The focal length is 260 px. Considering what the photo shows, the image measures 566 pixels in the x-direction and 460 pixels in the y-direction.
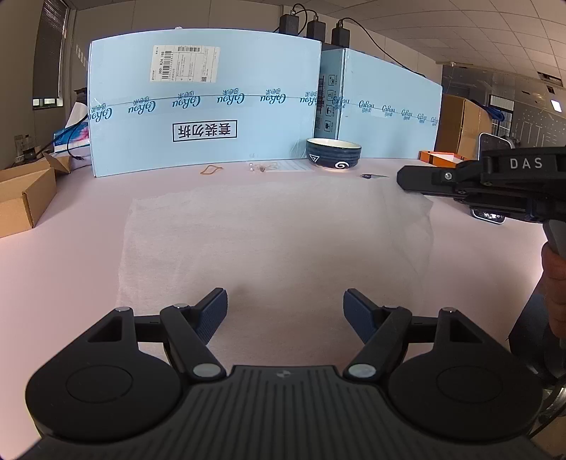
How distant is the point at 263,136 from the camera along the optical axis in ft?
1.738

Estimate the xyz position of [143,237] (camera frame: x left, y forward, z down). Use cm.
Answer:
(14.1, 24.0, 0.7)

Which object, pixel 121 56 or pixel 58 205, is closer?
pixel 58 205

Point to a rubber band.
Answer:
[211, 171]

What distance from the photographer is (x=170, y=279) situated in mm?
191

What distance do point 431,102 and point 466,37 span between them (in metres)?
4.411

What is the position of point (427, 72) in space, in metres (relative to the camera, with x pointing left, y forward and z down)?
(-3.544, 4.968, -3.892)

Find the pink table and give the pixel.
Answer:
(53, 283)

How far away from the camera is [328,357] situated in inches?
5.49

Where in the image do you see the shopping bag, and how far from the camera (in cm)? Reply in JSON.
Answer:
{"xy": [276, 241], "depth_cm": 25.4}

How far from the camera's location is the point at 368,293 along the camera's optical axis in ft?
0.633

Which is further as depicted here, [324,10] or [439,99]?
[324,10]

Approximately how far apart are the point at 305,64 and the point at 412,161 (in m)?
0.447

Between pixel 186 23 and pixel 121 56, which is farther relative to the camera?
pixel 186 23

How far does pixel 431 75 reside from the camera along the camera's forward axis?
503.6 cm

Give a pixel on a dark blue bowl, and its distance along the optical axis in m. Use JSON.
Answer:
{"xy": [333, 153], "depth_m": 0.476}

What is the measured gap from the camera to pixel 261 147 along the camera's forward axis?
1.772ft

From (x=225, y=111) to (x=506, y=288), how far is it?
1.744ft

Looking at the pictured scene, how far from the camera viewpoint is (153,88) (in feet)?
1.303

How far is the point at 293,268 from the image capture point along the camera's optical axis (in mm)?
217

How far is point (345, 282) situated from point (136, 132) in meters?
0.456
